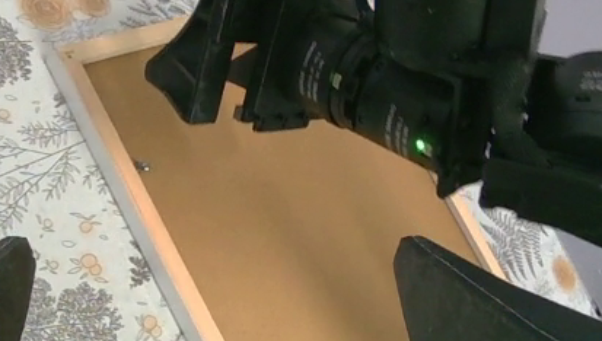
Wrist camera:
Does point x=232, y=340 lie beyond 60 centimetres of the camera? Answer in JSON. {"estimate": false}
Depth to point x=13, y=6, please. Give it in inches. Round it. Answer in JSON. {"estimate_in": 18}
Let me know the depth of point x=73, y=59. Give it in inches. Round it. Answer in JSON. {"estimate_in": 17}
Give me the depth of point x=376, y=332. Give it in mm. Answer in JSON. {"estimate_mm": 540}
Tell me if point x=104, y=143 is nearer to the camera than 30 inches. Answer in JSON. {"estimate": true}
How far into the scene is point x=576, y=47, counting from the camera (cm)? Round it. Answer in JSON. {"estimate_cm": 77}
